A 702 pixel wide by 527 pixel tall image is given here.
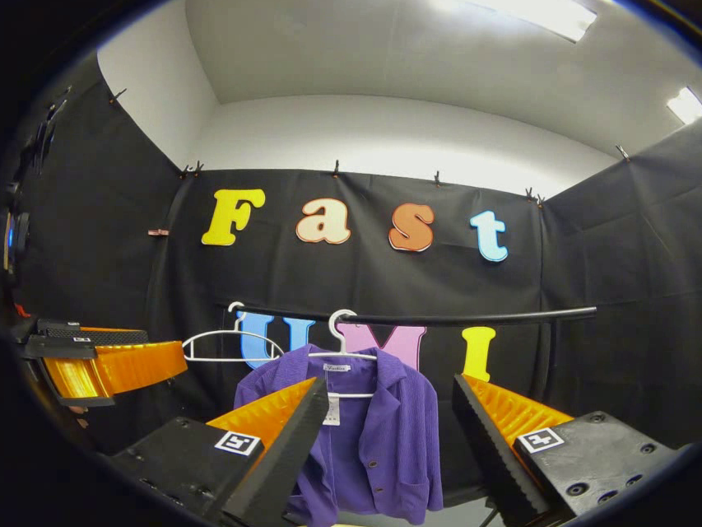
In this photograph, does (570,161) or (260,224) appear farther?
(570,161)

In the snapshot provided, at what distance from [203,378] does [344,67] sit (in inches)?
99.06

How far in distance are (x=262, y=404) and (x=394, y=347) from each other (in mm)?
867

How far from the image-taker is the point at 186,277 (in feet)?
3.32

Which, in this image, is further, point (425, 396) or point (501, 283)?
point (501, 283)

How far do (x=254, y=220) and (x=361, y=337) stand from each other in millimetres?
714

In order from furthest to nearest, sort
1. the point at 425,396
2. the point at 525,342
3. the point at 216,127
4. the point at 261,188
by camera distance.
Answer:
the point at 216,127
the point at 261,188
the point at 525,342
the point at 425,396

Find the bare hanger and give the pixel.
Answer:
(225, 342)

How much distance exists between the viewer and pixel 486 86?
1.60 metres

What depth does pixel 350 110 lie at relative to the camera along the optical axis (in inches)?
72.86

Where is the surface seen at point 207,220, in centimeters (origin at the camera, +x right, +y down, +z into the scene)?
(-67.7, -22.0, 109.1)

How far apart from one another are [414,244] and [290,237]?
51.5 centimetres

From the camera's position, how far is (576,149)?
1.89 metres

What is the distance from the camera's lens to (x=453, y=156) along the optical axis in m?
1.71

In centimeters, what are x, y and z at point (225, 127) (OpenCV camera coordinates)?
(-110.6, -126.9, 176.2)

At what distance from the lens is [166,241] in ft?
3.43

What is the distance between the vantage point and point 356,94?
1.92 meters

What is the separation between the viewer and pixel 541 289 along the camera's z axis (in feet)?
3.21
